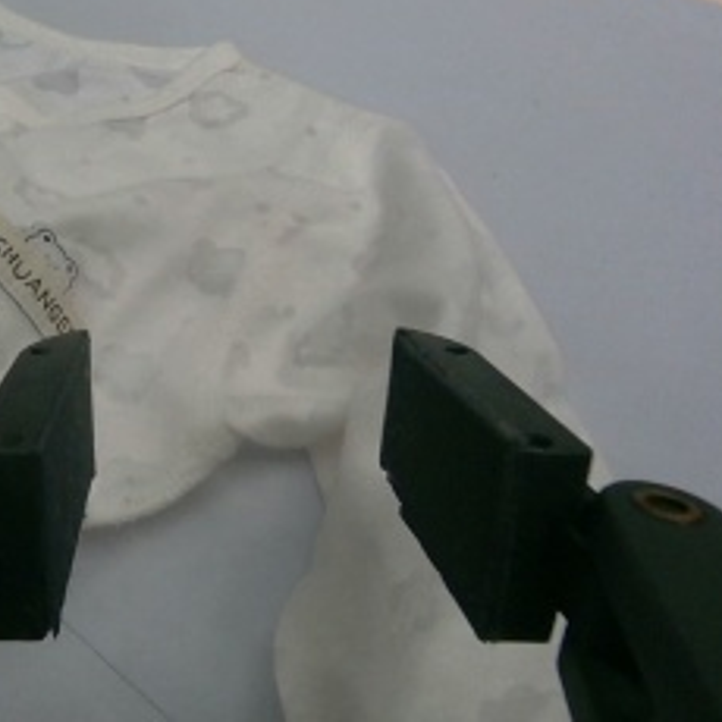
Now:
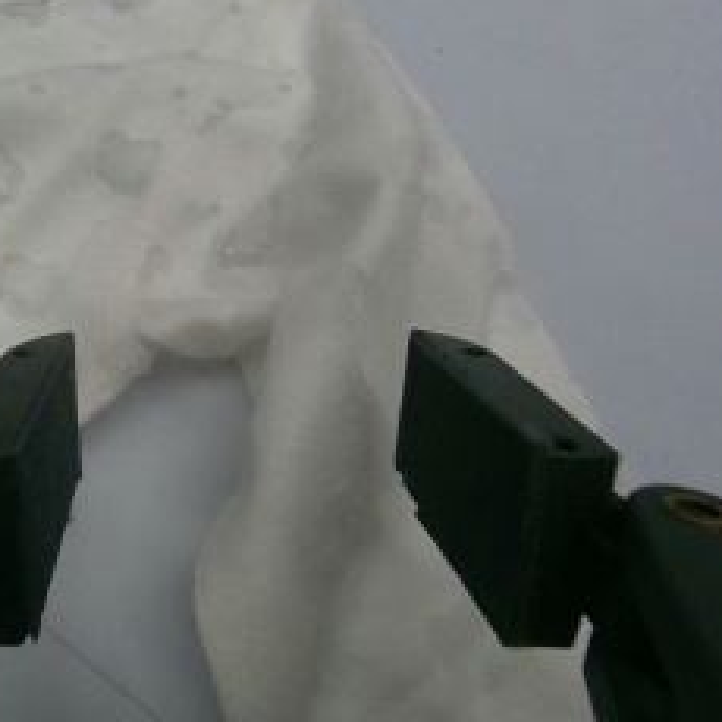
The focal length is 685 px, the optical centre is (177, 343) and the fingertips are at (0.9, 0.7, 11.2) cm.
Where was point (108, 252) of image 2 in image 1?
[195, 347]
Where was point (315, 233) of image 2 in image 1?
[383, 342]
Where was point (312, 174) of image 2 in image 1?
[380, 287]
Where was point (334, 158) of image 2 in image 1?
[400, 275]
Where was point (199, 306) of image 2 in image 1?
[278, 401]
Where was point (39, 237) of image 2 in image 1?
[135, 330]
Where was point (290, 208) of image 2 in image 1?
[360, 317]
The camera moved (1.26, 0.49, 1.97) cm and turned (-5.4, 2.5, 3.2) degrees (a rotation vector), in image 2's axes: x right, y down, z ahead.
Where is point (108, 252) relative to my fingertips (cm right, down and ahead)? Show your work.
Same point in image 1: (195, 347)
Lens distortion: small
Corrected for the turn = (195, 347) rotated by (5.4, -2.5, -3.2) degrees = (163, 282)
Parallax in x = 163 − 108 = 55 px
Pixels from centre = 163 − 177 = -14 px
Depth = (focal length × move right − pixels from centre × move ahead) / parallax = (685 × 1.26 − (-14) × 1.97) / 55 = (863.1 − (-27.58)) / 55 = 890.68 / 55 = 16.2 cm
Right of the camera = (x − centre x) × depth / focal length = (108 − 177) × 16.2 / 685 = -1.6 cm
Down from the camera = (y − centre y) × depth / focal length = (252 − 343) × 16.2 / 685 = -2.2 cm
Offset = (right, down, depth) − fingertips = (-1.6, -2.2, 16.2) − (0.9, 0.7, 11.2) = (-2.5, -2.9, 5.0) cm
Between the fingers? no
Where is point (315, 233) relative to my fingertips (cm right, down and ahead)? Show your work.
Same point in image 1: (383, 342)
Lens distortion: small
Corrected for the turn = (383, 342) rotated by (5.4, -2.5, -3.2) degrees = (350, 267)
Parallax in x = 350 − 315 = 35 px
Pixels from centre = 350 − 177 = 173 px
Depth = (focal length × move right − pixels from centre × move ahead) / parallax = (685 × 1.26 − 173 × 1.97) / 35 = (863.1 − 340.81) / 35 = 522.29 / 35 = 14.9 cm
Right of the camera = (x − centre x) × depth / focal length = (315 − 177) × 14.9 / 685 = 3.0 cm
Down from the camera = (y − centre y) × depth / focal length = (233 − 343) × 14.9 / 685 = -2.4 cm
Offset = (right, down, depth) − fingertips = (3.0, -2.4, 14.9) − (0.9, 0.7, 11.2) = (2.1, -3.1, 3.7) cm
Between the fingers? no
